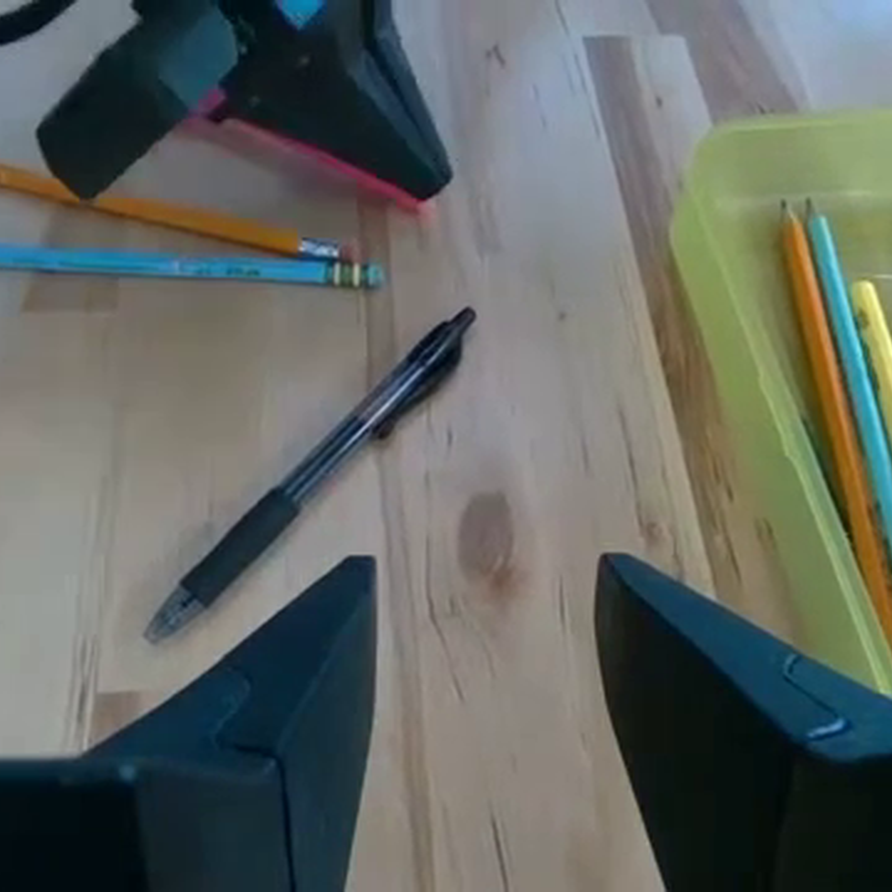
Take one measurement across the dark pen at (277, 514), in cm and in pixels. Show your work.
True size: about 14.1 cm
Edges: (152, 639), (475, 317)
Size in pixels = sqrt((475 - 152)^2 + (639 - 317)^2) = 456 px
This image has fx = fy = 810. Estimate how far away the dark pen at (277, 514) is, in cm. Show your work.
Distance from the camera = focal length * true size / size in pixels = 810 * 14.1 / 456 = 25.0 cm
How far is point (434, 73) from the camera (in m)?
0.326
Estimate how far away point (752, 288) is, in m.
0.283
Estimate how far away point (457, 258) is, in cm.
28.4
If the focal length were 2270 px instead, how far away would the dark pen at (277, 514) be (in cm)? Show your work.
Distance from the camera = focal length * true size / size in pixels = 2270 * 14.1 / 456 = 70.2 cm
